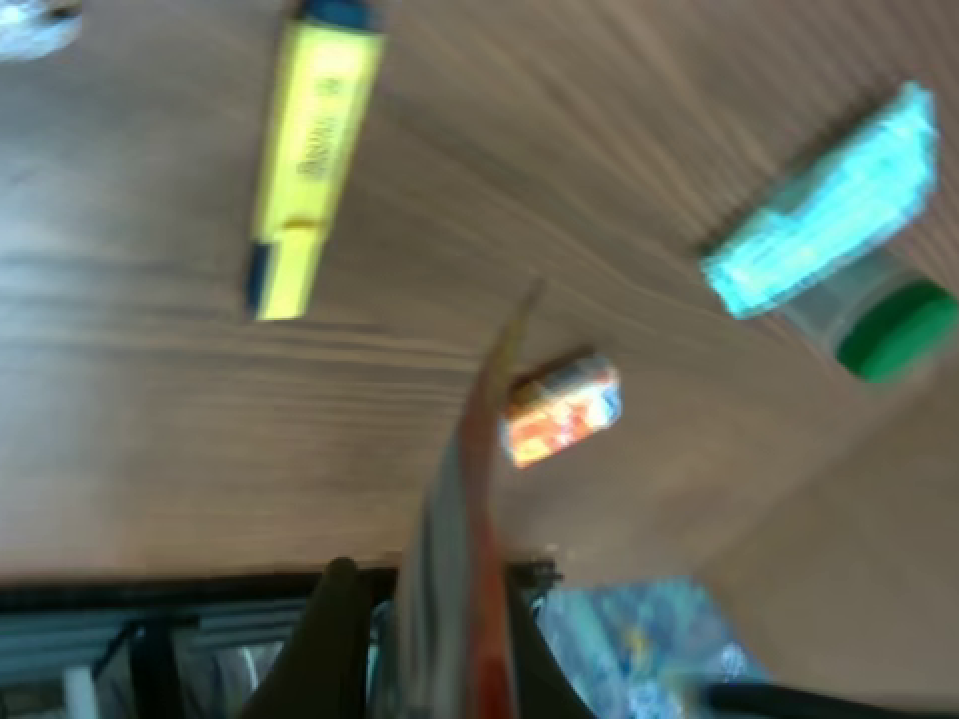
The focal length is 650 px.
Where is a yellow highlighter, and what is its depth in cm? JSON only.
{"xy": [332, 42], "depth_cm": 19.0}
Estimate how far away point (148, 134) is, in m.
0.20
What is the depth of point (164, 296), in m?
0.24
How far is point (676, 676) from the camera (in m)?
0.96
